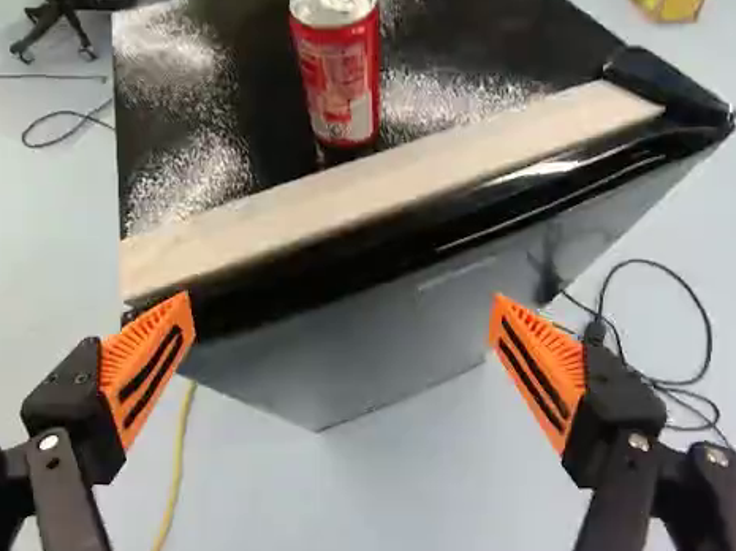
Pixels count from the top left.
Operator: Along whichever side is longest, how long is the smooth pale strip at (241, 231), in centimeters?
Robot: Probably 42.7cm.
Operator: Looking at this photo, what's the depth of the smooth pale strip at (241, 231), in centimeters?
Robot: Looks like 27.7cm.
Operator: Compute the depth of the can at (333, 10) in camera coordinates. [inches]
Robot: Roughly 9.1in.
